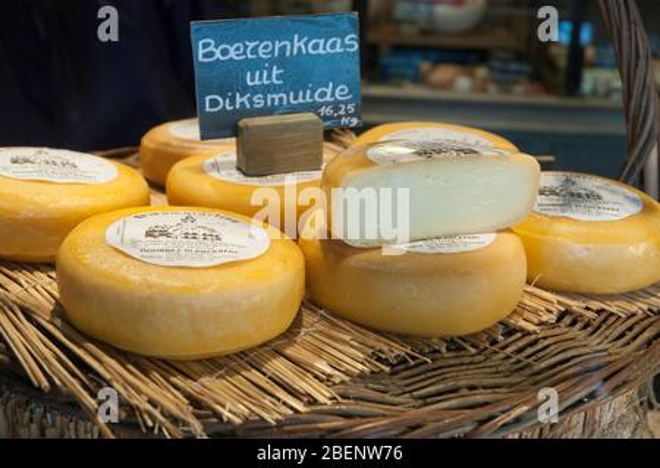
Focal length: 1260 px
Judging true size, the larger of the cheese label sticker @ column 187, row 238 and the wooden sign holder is the cheese label sticker.
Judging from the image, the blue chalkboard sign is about 14.7 cm long.
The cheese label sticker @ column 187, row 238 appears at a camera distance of 98.4 cm.
